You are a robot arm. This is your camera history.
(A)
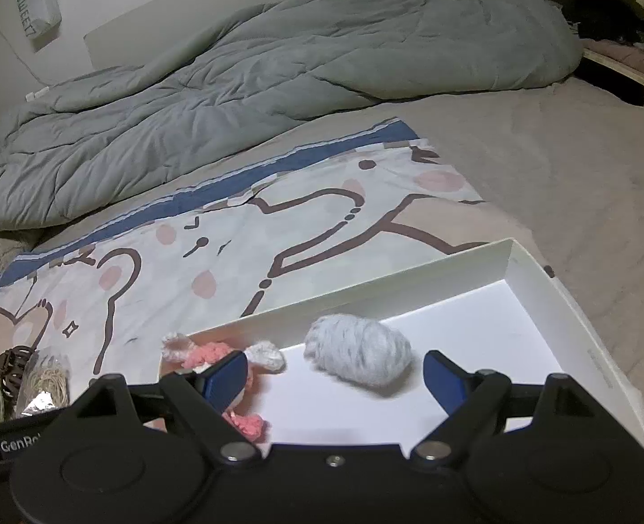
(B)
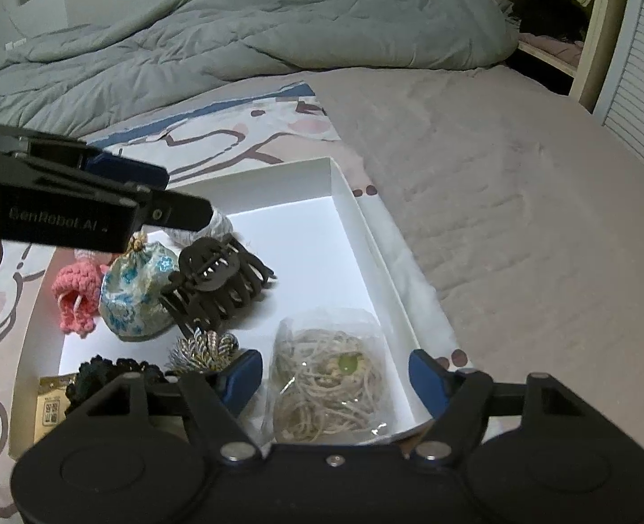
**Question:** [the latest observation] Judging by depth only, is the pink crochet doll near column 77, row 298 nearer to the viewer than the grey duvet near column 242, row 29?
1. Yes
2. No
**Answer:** 1. Yes

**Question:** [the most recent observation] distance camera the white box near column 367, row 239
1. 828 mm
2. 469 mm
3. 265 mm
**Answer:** 3. 265 mm

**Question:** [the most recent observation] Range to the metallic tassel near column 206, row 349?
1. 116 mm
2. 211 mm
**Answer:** 2. 211 mm

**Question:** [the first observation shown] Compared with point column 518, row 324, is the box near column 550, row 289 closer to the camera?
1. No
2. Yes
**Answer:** 2. Yes

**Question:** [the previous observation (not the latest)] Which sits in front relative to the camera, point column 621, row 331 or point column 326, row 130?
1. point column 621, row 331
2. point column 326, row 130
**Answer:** 1. point column 621, row 331

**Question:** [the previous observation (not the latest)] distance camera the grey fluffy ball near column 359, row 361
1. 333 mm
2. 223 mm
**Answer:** 2. 223 mm

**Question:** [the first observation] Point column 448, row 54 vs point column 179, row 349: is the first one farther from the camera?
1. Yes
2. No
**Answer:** 1. Yes

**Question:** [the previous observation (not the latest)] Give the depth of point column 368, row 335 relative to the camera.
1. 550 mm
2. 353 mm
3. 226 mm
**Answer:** 3. 226 mm

